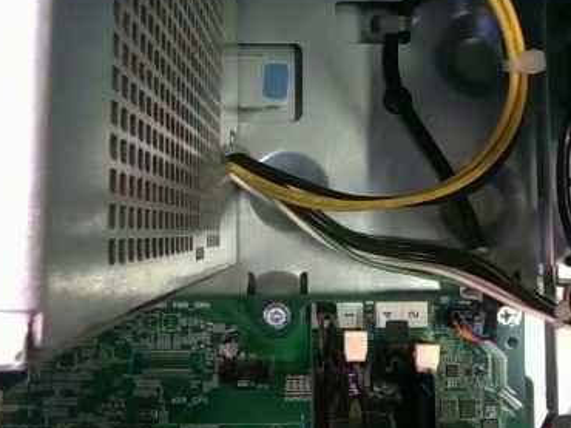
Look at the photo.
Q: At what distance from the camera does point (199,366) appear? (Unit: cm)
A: 19.5 centimetres
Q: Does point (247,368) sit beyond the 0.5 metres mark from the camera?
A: no
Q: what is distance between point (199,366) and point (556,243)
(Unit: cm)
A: 12.2 centimetres
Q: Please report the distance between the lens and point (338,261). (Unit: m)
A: 0.203 metres
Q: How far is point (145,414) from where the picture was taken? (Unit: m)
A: 0.195 metres
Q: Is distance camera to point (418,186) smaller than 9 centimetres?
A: no
